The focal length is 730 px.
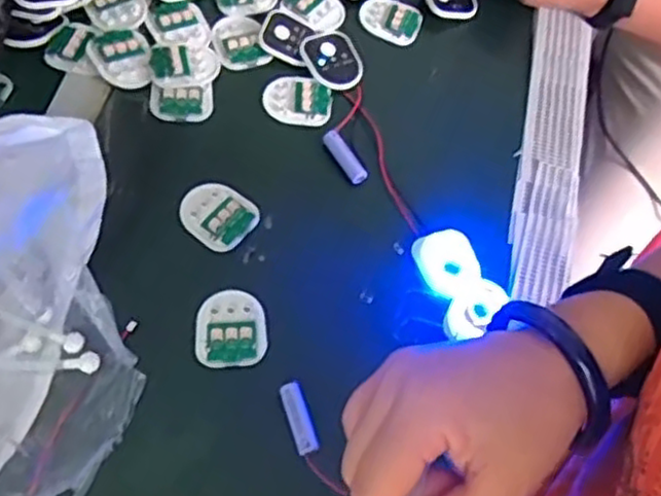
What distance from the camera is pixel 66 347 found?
524 millimetres

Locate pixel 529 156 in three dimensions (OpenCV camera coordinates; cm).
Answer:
(18.2, -8.3, 65.2)

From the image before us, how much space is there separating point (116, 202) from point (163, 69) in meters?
0.127

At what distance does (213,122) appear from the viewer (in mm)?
633

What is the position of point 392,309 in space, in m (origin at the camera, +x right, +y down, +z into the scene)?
(0.049, 0.048, 0.573)

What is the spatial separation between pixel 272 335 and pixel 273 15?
0.306m

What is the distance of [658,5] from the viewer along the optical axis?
2.284 ft

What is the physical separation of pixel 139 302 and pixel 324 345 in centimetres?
13.9

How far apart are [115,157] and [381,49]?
0.264 meters

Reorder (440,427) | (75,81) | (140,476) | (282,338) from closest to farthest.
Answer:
(440,427)
(140,476)
(282,338)
(75,81)

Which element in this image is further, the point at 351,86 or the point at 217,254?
the point at 351,86

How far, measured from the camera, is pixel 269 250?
0.589 meters

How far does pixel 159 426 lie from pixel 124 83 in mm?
291

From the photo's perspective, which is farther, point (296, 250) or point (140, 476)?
point (296, 250)

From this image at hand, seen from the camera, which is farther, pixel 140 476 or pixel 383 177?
pixel 383 177

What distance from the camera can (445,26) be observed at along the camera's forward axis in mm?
715

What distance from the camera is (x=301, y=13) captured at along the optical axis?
0.693 meters

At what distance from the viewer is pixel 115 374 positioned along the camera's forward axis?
510mm

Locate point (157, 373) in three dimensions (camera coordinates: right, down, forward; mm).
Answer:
(-121, 88, 536)

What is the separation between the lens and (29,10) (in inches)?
25.43

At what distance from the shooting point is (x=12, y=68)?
64.3 centimetres

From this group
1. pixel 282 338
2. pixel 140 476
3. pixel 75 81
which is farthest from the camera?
pixel 75 81

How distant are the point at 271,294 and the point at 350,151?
14.2cm
